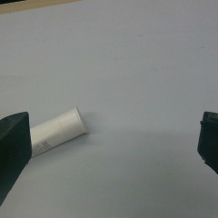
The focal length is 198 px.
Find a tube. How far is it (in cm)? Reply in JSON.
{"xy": [59, 131], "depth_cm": 17.3}
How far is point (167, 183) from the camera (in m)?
0.148
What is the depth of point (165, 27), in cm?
25.9
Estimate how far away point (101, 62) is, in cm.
24.6
